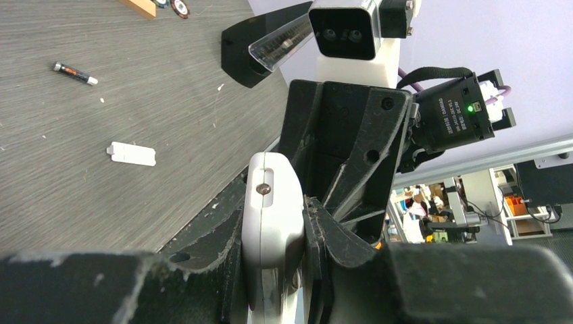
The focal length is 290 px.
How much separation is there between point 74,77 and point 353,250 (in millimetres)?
380

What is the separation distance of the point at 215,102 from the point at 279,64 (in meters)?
0.160

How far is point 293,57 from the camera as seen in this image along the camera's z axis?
796 millimetres

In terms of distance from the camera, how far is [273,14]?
54.7cm

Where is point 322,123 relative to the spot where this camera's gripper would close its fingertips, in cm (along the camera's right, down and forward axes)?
(2.8, -4.6, 5.6)

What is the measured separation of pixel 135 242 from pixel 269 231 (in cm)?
31.2

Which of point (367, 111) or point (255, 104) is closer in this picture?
point (367, 111)

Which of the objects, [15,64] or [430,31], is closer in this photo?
[15,64]

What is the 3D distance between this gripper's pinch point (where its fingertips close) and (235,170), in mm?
388

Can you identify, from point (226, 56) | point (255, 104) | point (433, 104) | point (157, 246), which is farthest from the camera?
point (255, 104)

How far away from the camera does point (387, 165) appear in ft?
0.604

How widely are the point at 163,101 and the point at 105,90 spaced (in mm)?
84

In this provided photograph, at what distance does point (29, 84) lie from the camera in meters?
0.291

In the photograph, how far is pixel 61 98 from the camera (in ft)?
1.027

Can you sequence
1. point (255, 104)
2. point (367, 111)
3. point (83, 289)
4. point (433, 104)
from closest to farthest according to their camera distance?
point (83, 289) → point (367, 111) → point (433, 104) → point (255, 104)

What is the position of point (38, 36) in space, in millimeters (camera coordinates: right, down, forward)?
(-267, -135, 310)

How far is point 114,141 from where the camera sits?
0.351 meters

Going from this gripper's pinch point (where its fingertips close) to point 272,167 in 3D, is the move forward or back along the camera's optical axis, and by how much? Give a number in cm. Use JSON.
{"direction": "back", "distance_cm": 4.1}

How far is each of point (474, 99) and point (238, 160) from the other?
1.303ft

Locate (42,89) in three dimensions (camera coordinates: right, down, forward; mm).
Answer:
(-254, -76, 301)

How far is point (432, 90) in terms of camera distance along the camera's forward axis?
244 millimetres

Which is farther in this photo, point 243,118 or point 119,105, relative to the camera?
point 243,118

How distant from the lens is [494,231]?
2.835 feet

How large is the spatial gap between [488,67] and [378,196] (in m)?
0.669

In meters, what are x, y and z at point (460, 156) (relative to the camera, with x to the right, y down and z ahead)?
(0.464, -0.015, 0.773)

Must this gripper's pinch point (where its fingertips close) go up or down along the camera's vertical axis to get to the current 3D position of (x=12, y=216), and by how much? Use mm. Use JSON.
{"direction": "down", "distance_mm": 29}

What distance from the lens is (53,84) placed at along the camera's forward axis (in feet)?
1.018
